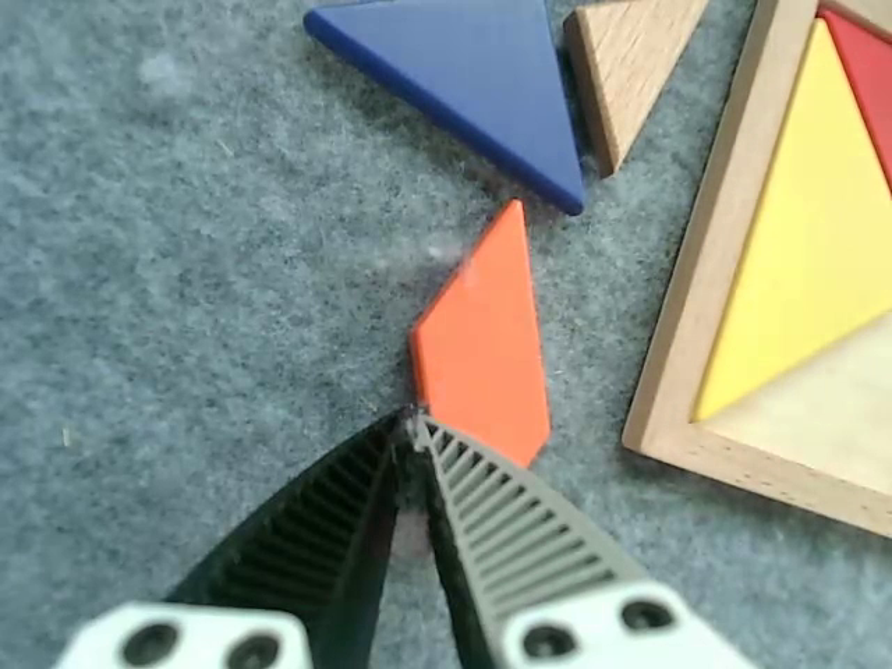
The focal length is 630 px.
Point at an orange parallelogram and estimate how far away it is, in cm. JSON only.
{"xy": [481, 342], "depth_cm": 12.1}
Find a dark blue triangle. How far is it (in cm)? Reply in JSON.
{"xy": [467, 71], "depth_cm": 11.9}
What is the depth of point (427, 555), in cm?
12.8
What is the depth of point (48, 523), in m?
0.113
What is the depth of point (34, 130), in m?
0.109
